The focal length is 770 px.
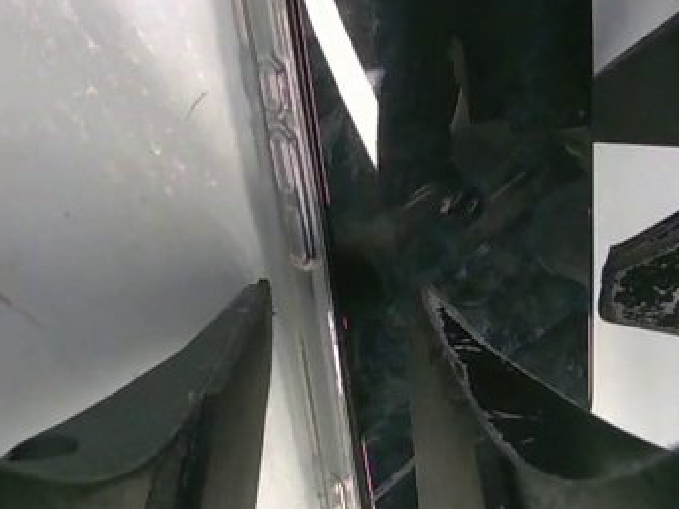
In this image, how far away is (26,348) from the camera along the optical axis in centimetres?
12.6

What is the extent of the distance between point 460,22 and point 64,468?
4.33 inches

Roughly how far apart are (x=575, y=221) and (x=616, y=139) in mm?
33

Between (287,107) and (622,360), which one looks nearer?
(287,107)

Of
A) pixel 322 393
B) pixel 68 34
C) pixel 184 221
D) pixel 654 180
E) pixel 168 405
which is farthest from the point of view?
pixel 654 180

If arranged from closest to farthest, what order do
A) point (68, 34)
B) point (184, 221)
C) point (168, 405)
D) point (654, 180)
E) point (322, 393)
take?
point (168, 405) < point (68, 34) < point (184, 221) < point (322, 393) < point (654, 180)

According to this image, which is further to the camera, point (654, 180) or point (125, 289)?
point (654, 180)

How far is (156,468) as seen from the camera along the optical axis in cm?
6.7

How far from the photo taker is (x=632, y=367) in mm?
258

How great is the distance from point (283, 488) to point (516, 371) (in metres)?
0.087

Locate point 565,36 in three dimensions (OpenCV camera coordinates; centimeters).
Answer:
(4.8, -4.7, 16.2)

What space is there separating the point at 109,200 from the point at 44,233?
0.038 ft

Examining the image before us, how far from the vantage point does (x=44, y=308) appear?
0.415 ft

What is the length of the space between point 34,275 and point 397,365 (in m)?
0.076

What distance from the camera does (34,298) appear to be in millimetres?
125

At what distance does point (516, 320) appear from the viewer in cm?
17.9

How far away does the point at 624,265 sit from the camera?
0.127 m

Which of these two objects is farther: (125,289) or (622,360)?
(622,360)

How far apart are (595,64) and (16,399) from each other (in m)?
0.161

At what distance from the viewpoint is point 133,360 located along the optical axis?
13.9 centimetres

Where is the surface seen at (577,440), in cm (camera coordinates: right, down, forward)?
(2.3, 1.8, 7.6)

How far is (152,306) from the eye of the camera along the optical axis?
0.455 ft

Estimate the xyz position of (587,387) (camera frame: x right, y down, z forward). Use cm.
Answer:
(6.5, 3.5, 20.3)
